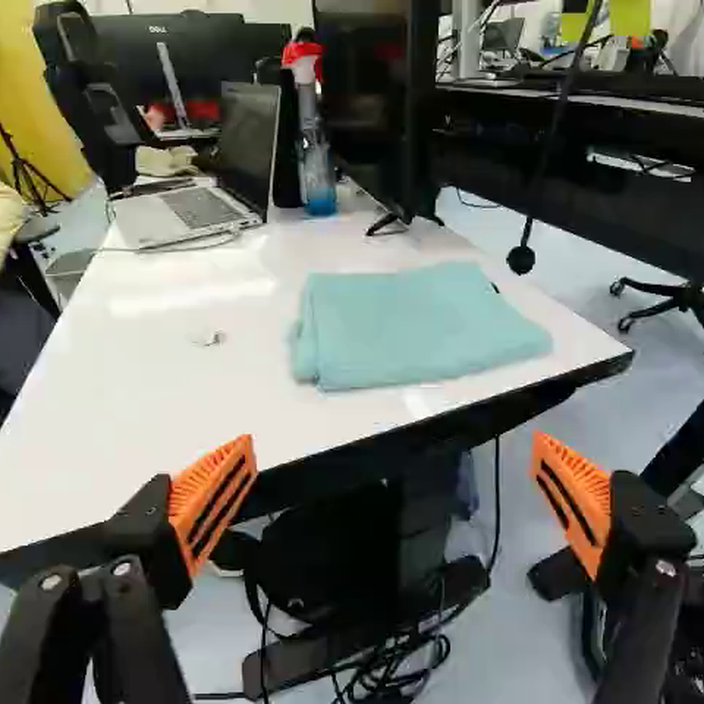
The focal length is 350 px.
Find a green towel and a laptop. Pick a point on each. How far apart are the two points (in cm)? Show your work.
Green towel: pixel (411, 324), depth ~ 39.6 cm
Laptop: pixel (198, 207), depth ~ 72.0 cm
Offset across the image ~ 50.3 cm
Depth offset = 72.0 - 39.6 = 32.4 cm
Total distance = sqrt(offset across the image**2 + depth offset**2) = sqrt(50.3**2 + 32.4**2) = 59.8 cm
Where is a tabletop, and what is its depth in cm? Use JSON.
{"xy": [81, 439], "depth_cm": 27.4}
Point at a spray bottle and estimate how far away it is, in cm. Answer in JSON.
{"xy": [316, 167], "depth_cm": 67.8}
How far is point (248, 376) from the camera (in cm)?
33.8
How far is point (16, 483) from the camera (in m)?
0.240
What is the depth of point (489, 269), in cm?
53.1
